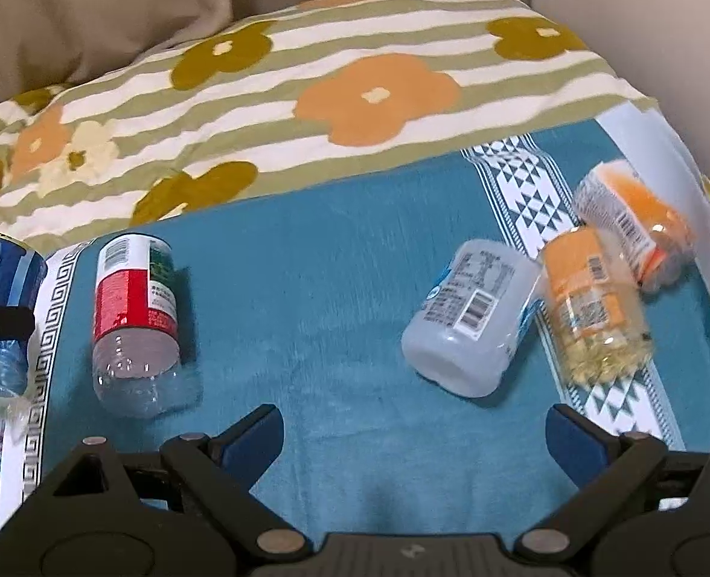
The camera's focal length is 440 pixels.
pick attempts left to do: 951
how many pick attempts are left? 951 pick attempts
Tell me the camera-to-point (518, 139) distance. Roughly 392mm
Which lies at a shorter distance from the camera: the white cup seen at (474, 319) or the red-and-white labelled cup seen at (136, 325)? The white cup
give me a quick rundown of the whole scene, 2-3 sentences Several plastic bottle- or cup-like containers with printed labels are lying on a blue-teal cloth with patterned white bands. Behind it is a striped fabric with big orange and olive flowers. Dark gripper fingers poke in along the bottom edge.
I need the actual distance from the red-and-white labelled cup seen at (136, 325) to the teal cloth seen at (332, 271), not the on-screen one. Roughly 144mm
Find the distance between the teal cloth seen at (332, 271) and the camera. Roughly 327mm
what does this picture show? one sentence A gripper's view of labelled plastic containers lying on a teal cloth, with a flowery striped fabric behind.
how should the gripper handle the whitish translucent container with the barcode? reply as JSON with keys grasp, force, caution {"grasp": "close the jaws across the sides of the body", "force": "light to moderate", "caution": "thin-looking plastic may dent, and the orange-labelled container is right beside it"}
